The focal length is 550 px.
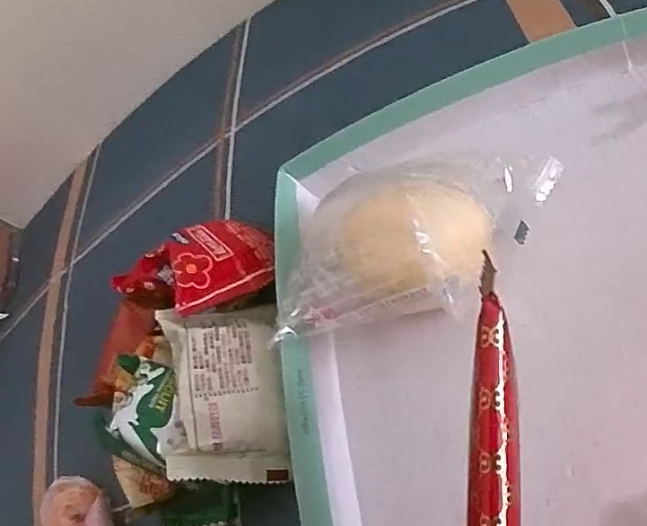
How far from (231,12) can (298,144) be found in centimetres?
22.4

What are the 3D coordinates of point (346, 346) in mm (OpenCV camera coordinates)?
(10, 35, 230)

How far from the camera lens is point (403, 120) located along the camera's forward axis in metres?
0.24

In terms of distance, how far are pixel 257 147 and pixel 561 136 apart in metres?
0.19

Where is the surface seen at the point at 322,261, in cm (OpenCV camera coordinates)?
(0.0, -0.1, 19.7)

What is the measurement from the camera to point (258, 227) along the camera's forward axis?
0.30 metres

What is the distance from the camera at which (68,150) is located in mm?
549

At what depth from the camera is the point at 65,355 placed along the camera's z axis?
404mm

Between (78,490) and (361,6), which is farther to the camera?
(361,6)

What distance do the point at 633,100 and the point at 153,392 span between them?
0.24 meters

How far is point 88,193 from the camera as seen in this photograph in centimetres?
50.4

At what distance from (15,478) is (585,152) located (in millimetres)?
482

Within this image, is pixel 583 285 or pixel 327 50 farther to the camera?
pixel 327 50

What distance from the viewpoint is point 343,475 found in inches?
7.96

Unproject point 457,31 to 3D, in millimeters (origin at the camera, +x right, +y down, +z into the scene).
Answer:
(64, -134, 288)

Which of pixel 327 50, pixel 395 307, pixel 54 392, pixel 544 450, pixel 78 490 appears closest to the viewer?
pixel 544 450

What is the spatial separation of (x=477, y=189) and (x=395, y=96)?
0.12 m

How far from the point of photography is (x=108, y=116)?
525 mm

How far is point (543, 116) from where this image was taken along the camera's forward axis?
0.732ft

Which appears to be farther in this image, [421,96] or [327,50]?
[327,50]

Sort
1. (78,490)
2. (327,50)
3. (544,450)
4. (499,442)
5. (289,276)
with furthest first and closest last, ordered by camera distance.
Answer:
(327,50), (78,490), (289,276), (544,450), (499,442)

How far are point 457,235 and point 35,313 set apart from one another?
447 millimetres

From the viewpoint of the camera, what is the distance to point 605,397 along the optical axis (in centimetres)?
15.8
